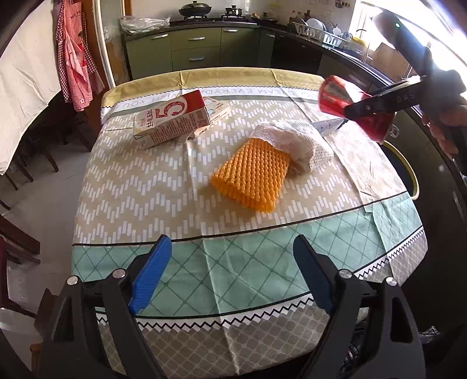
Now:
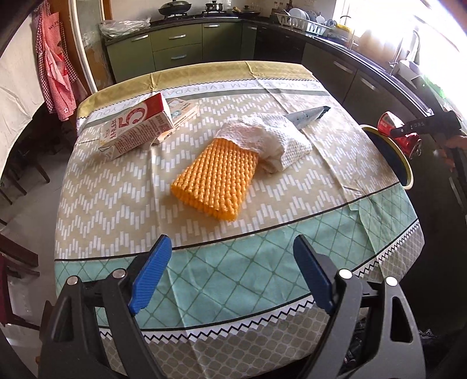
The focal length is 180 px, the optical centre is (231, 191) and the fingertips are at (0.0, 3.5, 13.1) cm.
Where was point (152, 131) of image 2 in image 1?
[190, 125]
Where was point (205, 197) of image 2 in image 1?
[247, 189]
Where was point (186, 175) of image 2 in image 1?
[227, 168]
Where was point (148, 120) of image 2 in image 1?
[189, 114]
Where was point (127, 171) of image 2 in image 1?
[162, 161]
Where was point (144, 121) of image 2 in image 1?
[184, 114]
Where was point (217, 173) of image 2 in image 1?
[256, 168]
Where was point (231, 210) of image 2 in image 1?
[270, 202]
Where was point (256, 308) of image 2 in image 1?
[287, 294]
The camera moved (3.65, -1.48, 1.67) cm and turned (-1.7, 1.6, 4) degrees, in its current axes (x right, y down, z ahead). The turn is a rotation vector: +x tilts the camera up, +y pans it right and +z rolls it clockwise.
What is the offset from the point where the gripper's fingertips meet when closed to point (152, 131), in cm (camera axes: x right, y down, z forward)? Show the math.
Same point in image 1: (190, 125)
Lens distortion: too large to triangulate
Estimated depth ~ 22.2 cm
Right of the camera ~ -10.9 cm
Down from the camera ~ -8.3 cm
From the fingertips = (right, down, depth) - fingertips = (-10.9, -8.3, 22.2) - (0.0, 3.5, 13.1) = (-10.9, -11.8, 9.1) cm
If I closed now, would that point be between the fingertips? no
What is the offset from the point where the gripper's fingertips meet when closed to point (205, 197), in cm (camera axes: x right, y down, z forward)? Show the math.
Same point in image 1: (247, 189)
Lens distortion: small
Without the rotation = (247, 189) rotated by (1.7, -1.6, -4) degrees = (242, 183)
Disparity in x = 242 - 205 = 37 px
Pixels from centre = 242 - 231 = 11 px
Depth = (focal length * move right - pixels from centre * move ahead) / disparity = (180 * 3.65 - 11 * 1.67) / 37 = (657 - 18.37) / 37 = 638.63 / 37 = 17.3 cm
Right of the camera = (x - centre x) * depth / focal length = (205 - 231) * 17.3 / 180 = -2.5 cm
Down from the camera = (y - centre y) * depth / focal length = (197 - 191) * 17.3 / 180 = 0.6 cm
From the fingertips = (right, down, depth) - fingertips = (-2.5, 0.6, 17.3) - (0.0, 3.5, 13.1) = (-2.5, -2.9, 4.2) cm
If I closed now, would that point be between the fingertips? no
